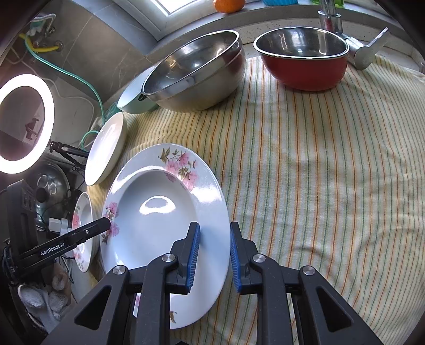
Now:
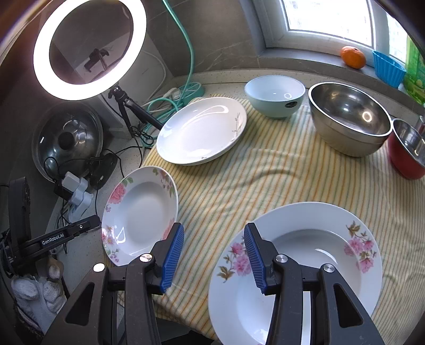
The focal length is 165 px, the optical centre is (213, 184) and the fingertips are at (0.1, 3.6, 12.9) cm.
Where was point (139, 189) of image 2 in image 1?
[85, 212]
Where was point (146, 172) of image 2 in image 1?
[83, 198]
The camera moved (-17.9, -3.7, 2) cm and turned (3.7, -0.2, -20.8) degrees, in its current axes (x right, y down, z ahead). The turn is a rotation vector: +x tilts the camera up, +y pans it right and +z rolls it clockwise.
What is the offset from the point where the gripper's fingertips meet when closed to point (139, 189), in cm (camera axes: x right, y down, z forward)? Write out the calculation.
Same point in image 1: (85, 212)
Lens distortion: too large to triangulate
Depth ≈ 28.4 cm
Right of the camera ≈ -13.8 cm
Down from the camera ≈ 1.0 cm
From the fingertips = (right, down, depth) - fingertips = (-13.8, 1.0, 28.4) - (0.1, 3.6, 12.9) = (-13.9, -2.6, 15.5) cm
Between the fingers? no
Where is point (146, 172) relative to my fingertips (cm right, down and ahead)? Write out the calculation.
Same point in image 1: (83, 198)
Lens distortion: too large to triangulate
Depth ≈ 27.6 cm
Right of the camera ≈ -11.9 cm
Down from the camera ≈ -2.1 cm
From the fingertips = (right, down, depth) - fingertips = (-11.9, -2.1, 27.6) - (0.1, 3.6, 12.9) = (-12.0, -5.7, 14.7) cm
Between the fingers? no
